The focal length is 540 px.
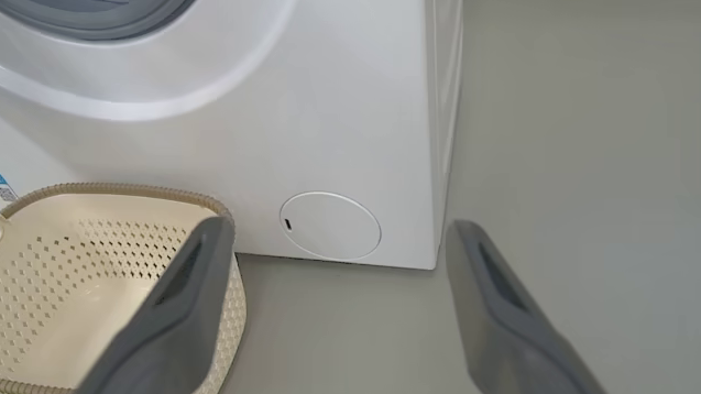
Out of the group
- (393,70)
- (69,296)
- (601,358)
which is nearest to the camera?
(393,70)

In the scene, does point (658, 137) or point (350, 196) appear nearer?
point (350, 196)

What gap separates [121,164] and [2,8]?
0.602 ft

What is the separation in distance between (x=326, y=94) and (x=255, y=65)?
0.062 meters

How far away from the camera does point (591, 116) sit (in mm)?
756

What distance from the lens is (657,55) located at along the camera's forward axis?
849mm

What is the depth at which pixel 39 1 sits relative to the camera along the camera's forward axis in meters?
0.462

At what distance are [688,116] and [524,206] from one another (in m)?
0.282

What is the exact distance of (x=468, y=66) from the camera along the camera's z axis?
892 millimetres

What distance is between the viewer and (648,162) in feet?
2.210

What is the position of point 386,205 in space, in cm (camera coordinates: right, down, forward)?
(3.5, 0.7, 51.6)

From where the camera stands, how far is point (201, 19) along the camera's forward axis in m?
0.430

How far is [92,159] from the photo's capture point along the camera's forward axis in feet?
1.826

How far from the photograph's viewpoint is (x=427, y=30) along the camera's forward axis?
0.384 m

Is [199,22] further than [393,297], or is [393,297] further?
[393,297]

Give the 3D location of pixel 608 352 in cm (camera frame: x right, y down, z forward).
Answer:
(22.8, 13.7, 50.5)

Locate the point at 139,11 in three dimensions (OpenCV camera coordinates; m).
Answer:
(-0.176, -0.155, 0.434)

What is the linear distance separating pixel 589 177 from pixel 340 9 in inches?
16.87

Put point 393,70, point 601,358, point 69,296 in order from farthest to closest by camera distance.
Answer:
point 69,296, point 601,358, point 393,70

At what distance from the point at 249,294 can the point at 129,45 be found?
29.1 centimetres

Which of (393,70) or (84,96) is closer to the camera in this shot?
(393,70)

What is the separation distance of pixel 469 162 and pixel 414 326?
25.4 cm

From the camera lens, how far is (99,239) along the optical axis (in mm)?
607
